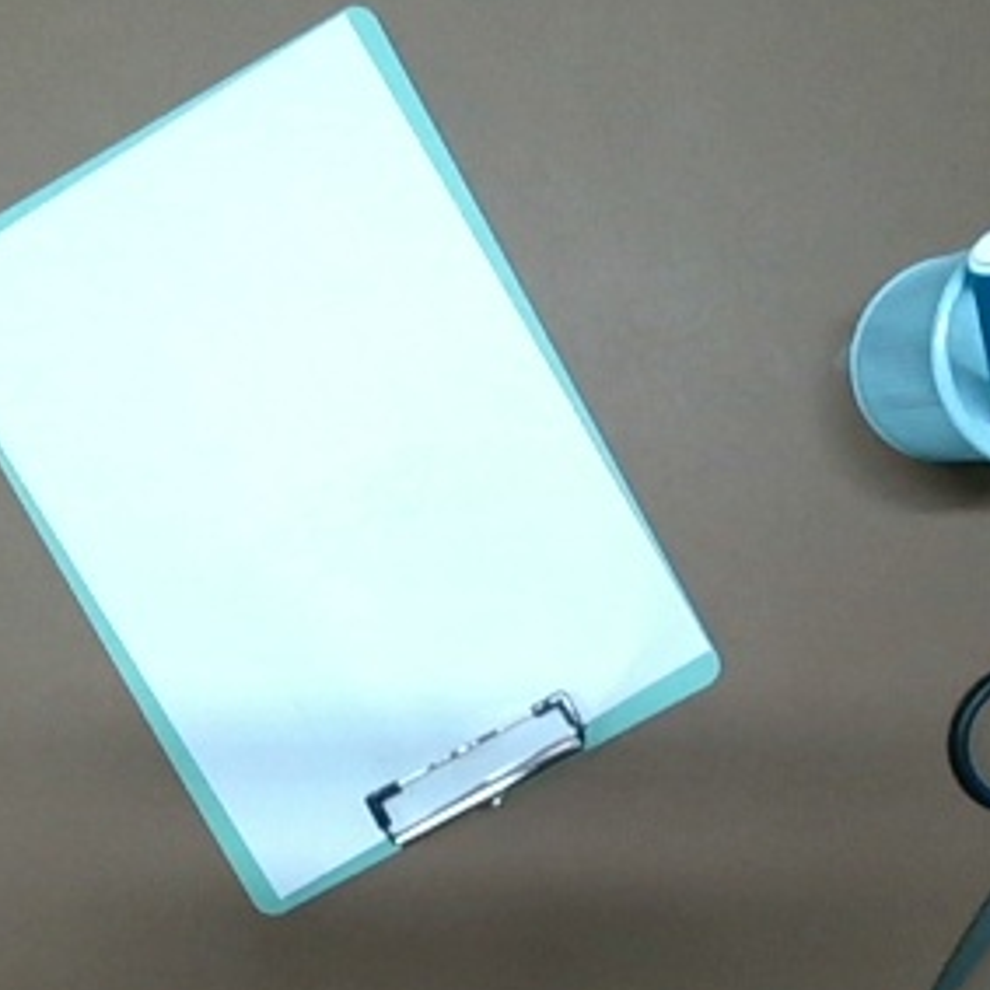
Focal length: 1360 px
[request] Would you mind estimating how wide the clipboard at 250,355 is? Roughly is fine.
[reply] Approx. 22 centimetres.
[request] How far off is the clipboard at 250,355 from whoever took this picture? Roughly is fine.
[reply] Approx. 55 centimetres.
